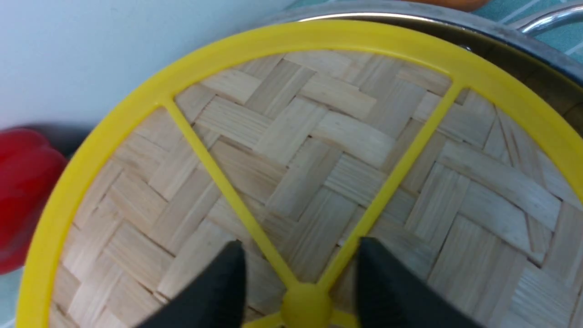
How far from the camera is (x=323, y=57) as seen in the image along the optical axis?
163 mm

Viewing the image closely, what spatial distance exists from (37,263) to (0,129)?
0.483ft

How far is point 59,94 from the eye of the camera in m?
0.25

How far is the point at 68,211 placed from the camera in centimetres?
14.6

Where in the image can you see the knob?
(306, 304)

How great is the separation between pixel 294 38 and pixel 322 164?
0.06 m

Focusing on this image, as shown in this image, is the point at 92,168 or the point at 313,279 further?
the point at 92,168

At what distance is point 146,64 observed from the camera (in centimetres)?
26.2

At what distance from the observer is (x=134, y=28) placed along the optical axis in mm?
235

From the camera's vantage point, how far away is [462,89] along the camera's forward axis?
0.490 ft

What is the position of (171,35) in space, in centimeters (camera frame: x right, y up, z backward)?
(-7.5, 8.2, -25.3)

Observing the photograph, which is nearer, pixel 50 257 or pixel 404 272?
pixel 404 272

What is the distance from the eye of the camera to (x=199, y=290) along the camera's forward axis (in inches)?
3.43

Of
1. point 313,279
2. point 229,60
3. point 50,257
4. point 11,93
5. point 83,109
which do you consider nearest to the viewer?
point 313,279

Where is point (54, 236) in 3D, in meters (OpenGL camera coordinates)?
(-0.083, -0.023, -0.144)

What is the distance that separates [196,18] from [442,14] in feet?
0.47

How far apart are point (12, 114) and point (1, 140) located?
0.056 feet

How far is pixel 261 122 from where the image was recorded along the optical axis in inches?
5.83
